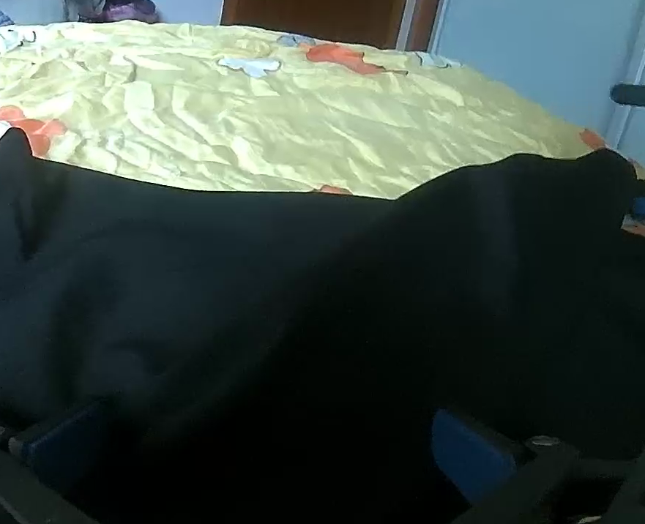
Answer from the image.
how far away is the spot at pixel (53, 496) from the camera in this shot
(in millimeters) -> 70 millimeters.
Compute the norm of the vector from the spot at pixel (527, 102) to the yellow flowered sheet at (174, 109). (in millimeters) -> 462 millimeters.
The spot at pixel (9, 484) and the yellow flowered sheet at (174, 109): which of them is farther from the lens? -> The yellow flowered sheet at (174, 109).
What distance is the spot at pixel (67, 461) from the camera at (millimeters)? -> 105 millimeters.
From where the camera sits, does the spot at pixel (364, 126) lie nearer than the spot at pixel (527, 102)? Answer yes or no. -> Yes.
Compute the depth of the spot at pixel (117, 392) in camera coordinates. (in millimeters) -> 137 millimeters.
